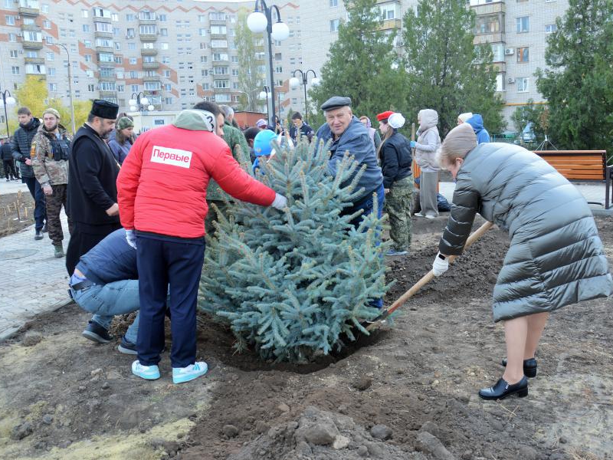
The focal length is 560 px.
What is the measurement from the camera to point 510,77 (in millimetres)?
40925

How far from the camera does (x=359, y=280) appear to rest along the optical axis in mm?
3876

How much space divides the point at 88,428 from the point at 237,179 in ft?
5.87

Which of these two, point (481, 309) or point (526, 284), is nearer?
point (526, 284)

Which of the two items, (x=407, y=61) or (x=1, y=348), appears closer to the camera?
(x=1, y=348)

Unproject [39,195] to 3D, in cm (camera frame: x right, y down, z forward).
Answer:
(-436, -56, 927)

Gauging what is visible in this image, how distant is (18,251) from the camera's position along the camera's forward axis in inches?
354

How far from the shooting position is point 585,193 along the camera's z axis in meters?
12.6

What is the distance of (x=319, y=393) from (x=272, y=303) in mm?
754

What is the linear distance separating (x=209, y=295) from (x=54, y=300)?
2.89 metres

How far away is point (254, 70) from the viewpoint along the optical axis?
77792mm

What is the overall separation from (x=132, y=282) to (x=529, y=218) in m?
2.87

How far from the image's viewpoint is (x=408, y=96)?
19.7 m

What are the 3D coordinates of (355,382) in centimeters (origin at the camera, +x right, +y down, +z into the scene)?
(31, 98, 363)

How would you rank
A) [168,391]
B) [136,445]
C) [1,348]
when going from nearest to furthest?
[136,445] → [168,391] → [1,348]

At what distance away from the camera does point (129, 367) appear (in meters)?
4.12

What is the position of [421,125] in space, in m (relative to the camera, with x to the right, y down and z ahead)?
(1.94, -1.77, 9.52)

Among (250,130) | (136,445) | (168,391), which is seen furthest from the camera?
(250,130)

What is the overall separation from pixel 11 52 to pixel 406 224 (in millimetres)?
77784

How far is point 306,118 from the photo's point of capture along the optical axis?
20987 mm

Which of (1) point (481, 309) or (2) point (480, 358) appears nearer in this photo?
(2) point (480, 358)

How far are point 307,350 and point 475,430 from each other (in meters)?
1.40

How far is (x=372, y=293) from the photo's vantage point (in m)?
3.97
